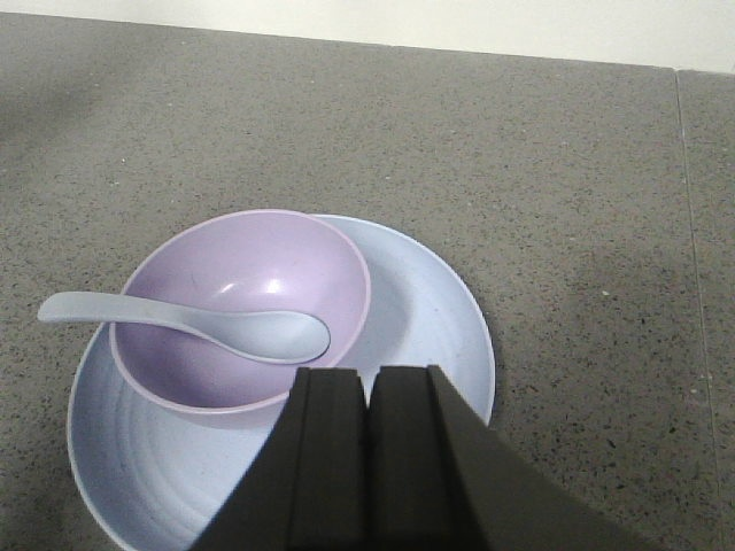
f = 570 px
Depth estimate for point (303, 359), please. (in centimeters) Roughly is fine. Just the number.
32
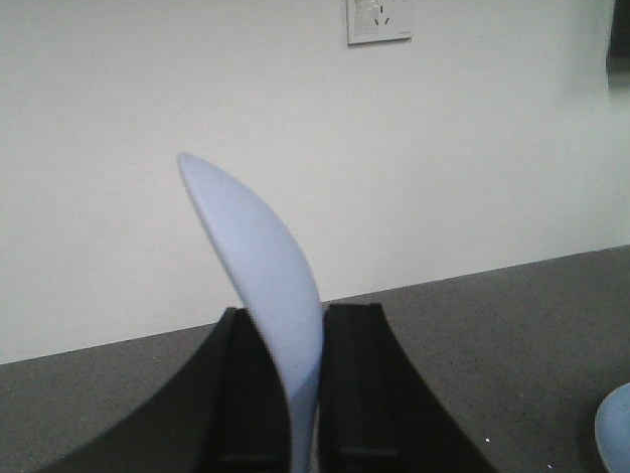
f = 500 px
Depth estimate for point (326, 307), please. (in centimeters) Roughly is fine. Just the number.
74
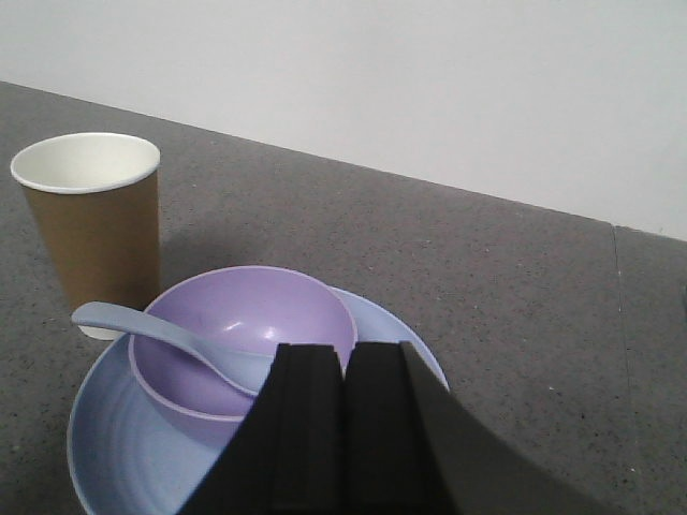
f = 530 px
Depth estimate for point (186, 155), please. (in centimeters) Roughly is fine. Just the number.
68
